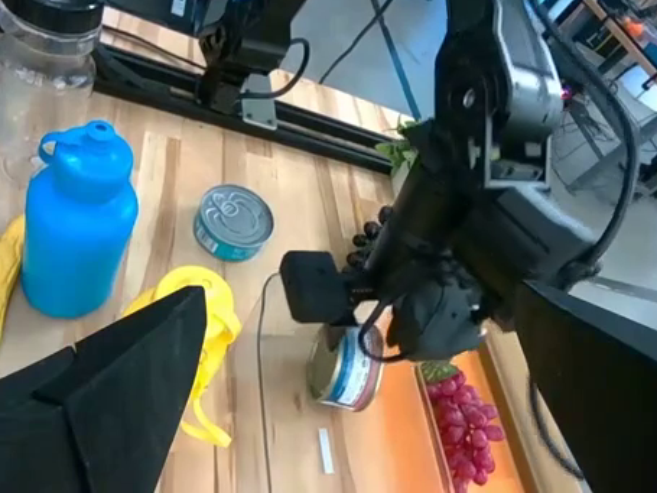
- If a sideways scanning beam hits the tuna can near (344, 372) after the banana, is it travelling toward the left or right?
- Right
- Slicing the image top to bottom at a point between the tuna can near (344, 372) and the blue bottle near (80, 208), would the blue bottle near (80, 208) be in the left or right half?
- Left
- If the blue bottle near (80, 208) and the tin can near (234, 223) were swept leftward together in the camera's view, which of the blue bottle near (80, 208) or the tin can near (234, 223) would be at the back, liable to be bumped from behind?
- The tin can
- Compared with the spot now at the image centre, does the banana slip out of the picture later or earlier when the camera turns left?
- Later
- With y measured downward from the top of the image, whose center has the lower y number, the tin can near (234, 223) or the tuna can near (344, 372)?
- The tin can
